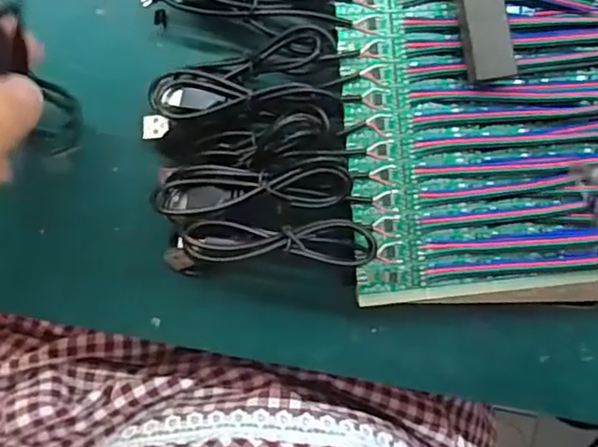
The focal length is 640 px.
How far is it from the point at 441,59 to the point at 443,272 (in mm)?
102

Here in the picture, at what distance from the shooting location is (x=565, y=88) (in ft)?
0.991

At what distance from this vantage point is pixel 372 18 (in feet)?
0.969

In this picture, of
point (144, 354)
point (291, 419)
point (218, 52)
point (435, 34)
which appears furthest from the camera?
point (144, 354)

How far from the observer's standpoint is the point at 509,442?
1104 millimetres

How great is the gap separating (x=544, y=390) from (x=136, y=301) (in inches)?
8.67

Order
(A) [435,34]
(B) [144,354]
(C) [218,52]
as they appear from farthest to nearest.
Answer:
(B) [144,354]
(C) [218,52]
(A) [435,34]

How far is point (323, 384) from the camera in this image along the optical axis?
42.4cm

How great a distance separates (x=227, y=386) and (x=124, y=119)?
18.1cm

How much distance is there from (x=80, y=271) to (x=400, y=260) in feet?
0.507

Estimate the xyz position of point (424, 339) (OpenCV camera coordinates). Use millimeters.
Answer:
(66, 60, 341)

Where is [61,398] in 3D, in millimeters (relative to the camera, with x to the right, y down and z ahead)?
(-138, 101, 407)

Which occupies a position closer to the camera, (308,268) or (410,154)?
(410,154)

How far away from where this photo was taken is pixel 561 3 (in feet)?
0.973

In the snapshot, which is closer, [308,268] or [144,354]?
[308,268]

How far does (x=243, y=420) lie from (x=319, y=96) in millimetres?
195

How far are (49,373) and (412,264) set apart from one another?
0.240 meters

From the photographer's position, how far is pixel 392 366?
1.132ft

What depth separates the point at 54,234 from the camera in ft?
1.071

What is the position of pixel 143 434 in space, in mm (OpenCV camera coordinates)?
(-87, 118, 391)

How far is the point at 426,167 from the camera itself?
0.993 ft

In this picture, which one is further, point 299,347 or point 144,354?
point 144,354

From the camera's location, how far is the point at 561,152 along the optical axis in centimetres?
30.4
